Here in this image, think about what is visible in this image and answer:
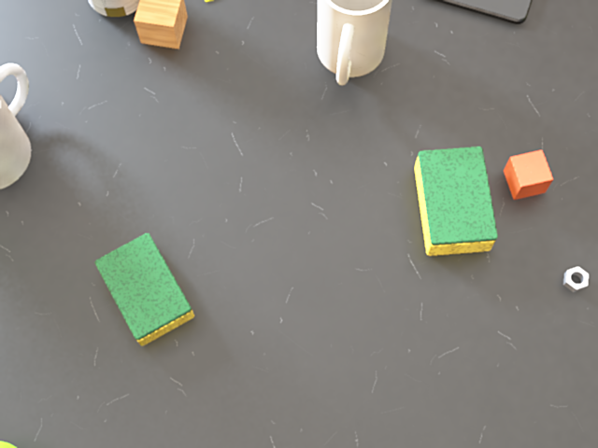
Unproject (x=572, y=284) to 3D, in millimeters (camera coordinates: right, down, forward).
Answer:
(251, 55, 828)

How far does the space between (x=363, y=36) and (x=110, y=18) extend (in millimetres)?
279

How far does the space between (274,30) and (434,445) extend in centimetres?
44.9

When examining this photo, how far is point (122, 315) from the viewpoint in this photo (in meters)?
0.804

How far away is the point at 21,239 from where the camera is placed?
0.859 m

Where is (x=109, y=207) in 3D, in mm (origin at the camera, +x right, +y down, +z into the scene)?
(-183, -16, 870)

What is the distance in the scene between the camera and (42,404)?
80.3 cm

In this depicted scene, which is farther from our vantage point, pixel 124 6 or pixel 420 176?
pixel 124 6

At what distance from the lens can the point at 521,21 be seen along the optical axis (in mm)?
935

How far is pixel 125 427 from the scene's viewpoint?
795mm

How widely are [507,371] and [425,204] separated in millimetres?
168

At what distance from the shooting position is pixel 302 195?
2.865ft

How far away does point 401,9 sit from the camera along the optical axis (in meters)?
0.949

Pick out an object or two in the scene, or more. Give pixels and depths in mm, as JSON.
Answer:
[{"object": "sponge", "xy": [455, 201], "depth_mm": 832}, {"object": "nut", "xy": [580, 274], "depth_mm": 835}]

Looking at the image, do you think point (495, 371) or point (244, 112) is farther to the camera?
point (244, 112)

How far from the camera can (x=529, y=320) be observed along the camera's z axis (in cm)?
82.6

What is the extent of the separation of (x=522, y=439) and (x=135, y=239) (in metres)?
0.389
